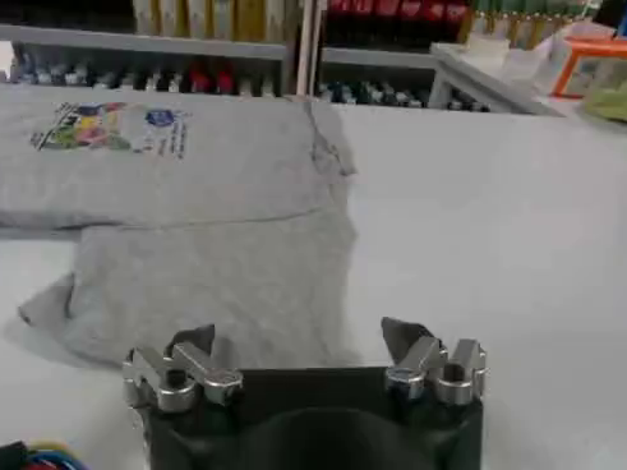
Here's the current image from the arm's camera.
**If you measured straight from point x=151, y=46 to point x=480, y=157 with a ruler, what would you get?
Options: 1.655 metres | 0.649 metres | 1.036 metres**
1.036 metres

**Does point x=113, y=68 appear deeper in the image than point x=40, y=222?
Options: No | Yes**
Yes

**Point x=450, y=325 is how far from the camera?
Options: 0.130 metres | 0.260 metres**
0.260 metres

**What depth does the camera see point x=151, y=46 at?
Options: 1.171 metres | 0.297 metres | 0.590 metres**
1.171 metres

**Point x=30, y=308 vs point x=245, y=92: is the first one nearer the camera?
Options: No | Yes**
Yes

